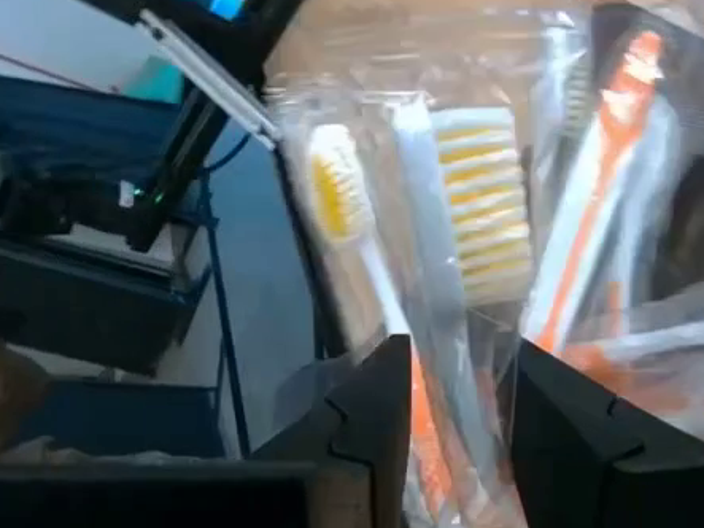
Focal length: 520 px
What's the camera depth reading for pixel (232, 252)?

About 2554 millimetres

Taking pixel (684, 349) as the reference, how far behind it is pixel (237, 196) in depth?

About 2540 millimetres

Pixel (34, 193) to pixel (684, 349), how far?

About 598 millimetres

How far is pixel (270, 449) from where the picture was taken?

About 62 millimetres

